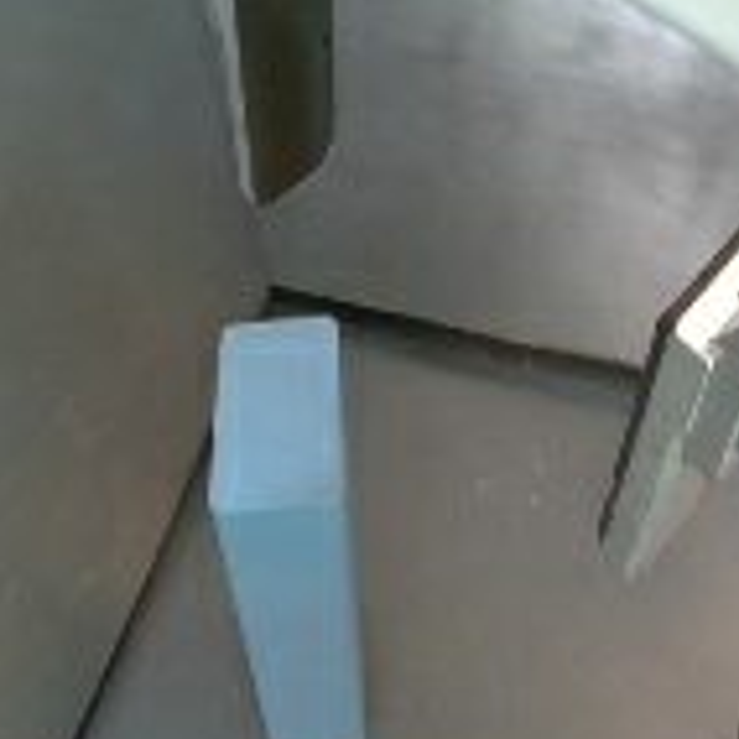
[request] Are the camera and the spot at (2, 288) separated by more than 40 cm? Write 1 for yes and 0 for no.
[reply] 0
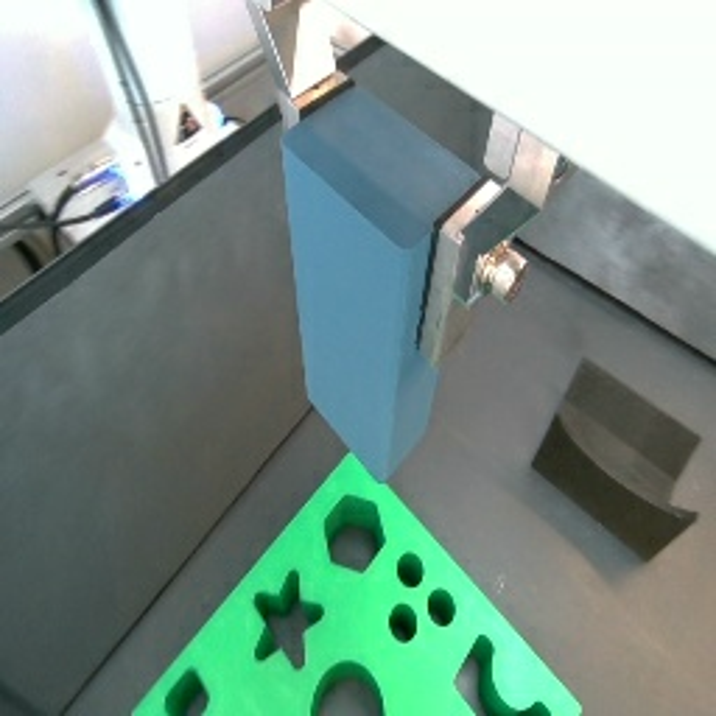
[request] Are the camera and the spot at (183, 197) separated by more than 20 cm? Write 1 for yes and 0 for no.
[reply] 1
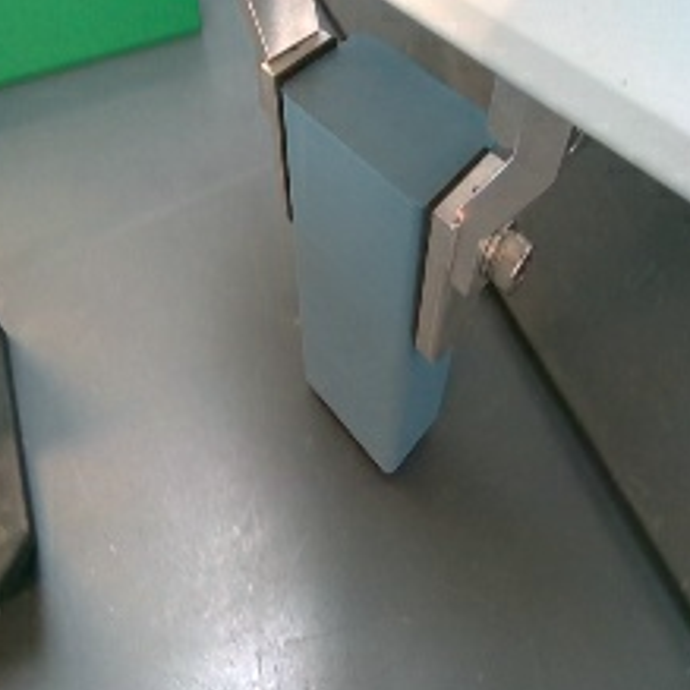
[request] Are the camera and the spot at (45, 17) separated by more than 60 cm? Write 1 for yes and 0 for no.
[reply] 0
